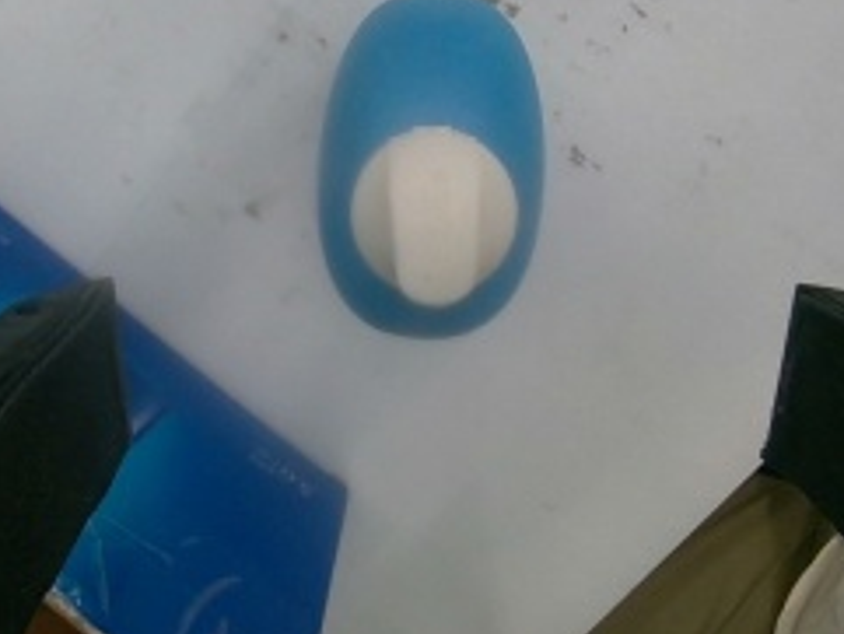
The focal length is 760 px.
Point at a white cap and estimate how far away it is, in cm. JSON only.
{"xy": [436, 208], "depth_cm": 14.3}
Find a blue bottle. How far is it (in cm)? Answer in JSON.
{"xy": [429, 148], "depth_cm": 14.7}
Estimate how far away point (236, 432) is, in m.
0.334
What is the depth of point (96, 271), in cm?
35.0
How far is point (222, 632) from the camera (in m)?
0.231
